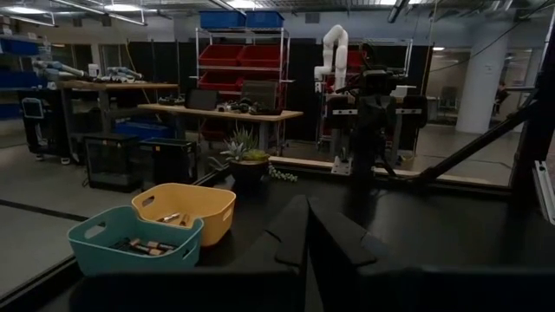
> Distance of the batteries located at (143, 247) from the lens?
0.404 m
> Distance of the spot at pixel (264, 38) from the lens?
3.791 m
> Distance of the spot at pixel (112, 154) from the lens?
2.636 m
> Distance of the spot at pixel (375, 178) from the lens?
0.759 m
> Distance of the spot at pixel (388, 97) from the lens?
0.552 m
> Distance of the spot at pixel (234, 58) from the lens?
3.691 m
